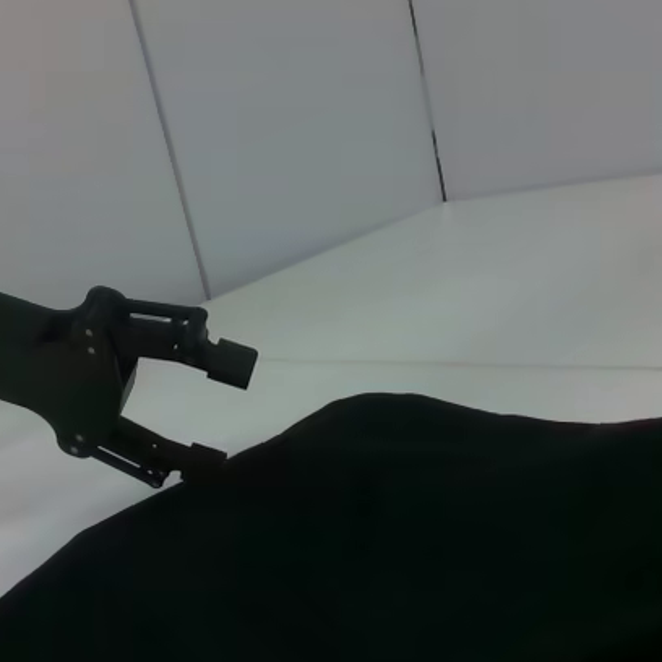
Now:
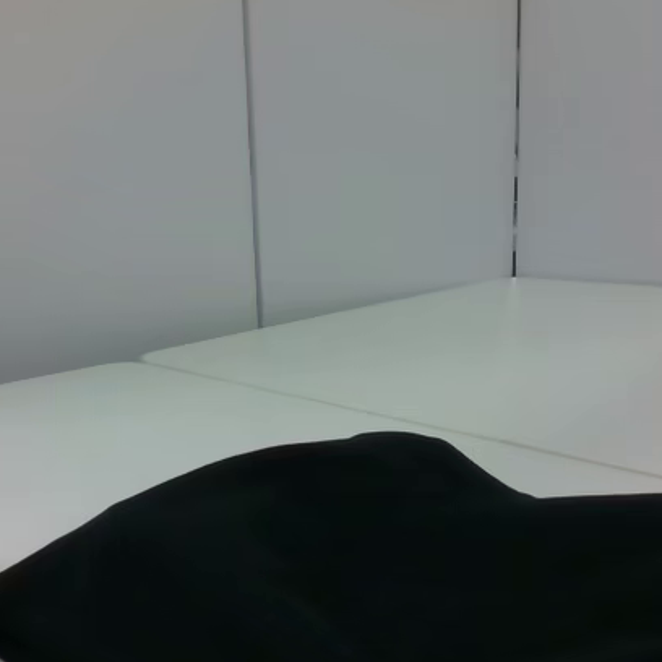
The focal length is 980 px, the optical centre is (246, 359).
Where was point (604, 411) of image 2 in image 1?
[534, 315]
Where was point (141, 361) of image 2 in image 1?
hidden
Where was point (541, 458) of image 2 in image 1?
[478, 371]
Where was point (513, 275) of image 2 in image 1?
[444, 199]
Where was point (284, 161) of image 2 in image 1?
[200, 133]
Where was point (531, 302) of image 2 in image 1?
[463, 224]
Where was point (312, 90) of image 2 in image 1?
[213, 59]
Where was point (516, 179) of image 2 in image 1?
[430, 107]
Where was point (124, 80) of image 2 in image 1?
[27, 85]
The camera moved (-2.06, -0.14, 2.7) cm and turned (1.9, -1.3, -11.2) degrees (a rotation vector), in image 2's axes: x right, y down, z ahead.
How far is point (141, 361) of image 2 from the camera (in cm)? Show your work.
Match in image 1: hidden, so can't triangulate
Estimated depth ≈ 90.7 cm
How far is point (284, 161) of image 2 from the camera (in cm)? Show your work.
Match in image 1: (200, 133)
Lens distortion: small
Corrected for the turn = (200, 133) rotated by (-1.9, 1.3, 11.2) degrees = (264, 164)
Shift in x = 264 − 284 = -20 px
Pixels from centre = 264 − 246 = 18 px
Depth = (focal length × move right − pixels from centre × move ahead) ÷ shift = (980 × (-2.06) − 18 × 2.7) ÷ (-20) = (-2018.8 − 48.6) ÷ (-20) = -2067.4 ÷ (-20) = 103.4 cm
